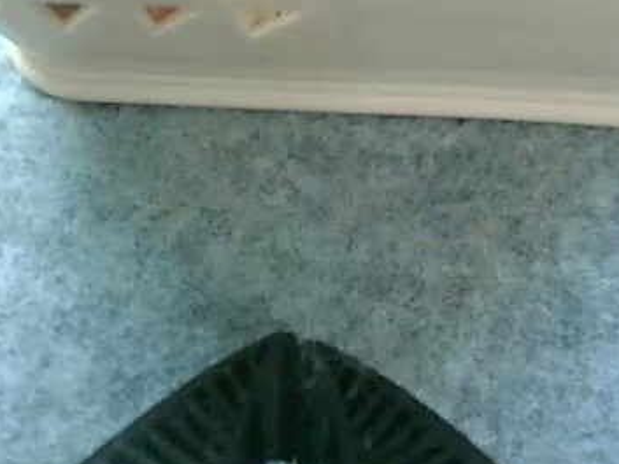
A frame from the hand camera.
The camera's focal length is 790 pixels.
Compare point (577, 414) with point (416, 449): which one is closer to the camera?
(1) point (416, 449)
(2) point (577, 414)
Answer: 1
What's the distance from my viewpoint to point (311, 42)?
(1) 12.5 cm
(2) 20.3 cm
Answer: 1
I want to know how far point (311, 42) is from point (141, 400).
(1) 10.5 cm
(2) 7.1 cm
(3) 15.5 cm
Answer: 2
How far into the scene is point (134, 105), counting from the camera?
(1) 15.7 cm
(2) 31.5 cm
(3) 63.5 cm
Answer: 1
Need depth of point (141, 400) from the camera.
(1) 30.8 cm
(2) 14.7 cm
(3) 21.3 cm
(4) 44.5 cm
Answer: 2
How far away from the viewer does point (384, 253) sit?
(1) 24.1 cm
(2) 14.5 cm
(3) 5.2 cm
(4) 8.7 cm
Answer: 2
